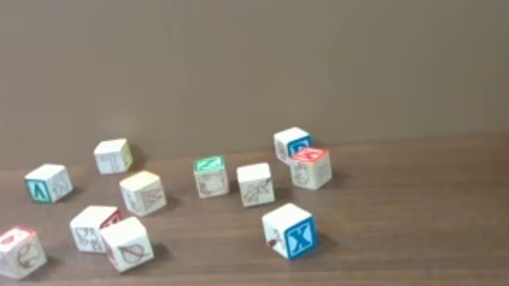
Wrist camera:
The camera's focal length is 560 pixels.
Input: The block at pixel (x=290, y=223) width? Give it in centimeters.
Output: around 4.2 centimeters
